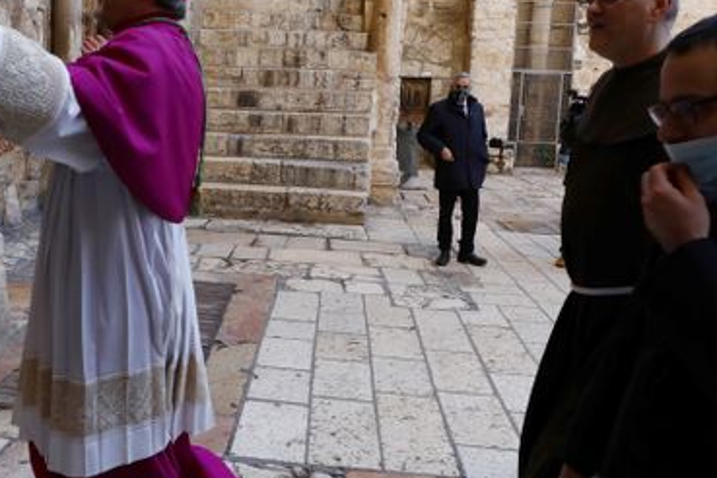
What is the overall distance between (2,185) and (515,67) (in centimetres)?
1321

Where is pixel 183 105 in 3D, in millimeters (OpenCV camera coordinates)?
(-415, -314, 1768)

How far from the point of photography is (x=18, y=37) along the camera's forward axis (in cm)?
139

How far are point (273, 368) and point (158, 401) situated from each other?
2.10 metres

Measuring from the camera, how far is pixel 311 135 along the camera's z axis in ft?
29.7

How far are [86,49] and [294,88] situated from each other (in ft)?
25.8

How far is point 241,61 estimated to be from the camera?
10116 millimetres

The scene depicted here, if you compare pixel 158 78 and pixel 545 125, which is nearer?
pixel 158 78

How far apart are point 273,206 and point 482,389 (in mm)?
4543

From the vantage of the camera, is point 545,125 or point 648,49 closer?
point 648,49

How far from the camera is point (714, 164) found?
1.35 m

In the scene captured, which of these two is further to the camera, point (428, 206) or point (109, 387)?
point (428, 206)

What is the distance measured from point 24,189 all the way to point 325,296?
3.05 m

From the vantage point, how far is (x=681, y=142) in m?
1.35

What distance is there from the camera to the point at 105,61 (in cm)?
161

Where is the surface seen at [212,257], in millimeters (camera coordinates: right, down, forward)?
(-1238, 154, 6404)

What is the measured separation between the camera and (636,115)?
6.99ft

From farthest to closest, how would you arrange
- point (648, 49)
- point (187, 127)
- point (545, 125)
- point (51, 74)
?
point (545, 125), point (648, 49), point (187, 127), point (51, 74)

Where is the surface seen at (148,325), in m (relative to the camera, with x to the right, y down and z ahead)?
(-0.54, 0.22, 1.95)

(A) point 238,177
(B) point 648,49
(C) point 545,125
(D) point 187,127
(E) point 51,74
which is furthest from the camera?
(C) point 545,125

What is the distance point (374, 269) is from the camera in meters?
6.51

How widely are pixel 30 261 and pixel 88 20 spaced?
3.00m

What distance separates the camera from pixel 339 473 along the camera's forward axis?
302cm
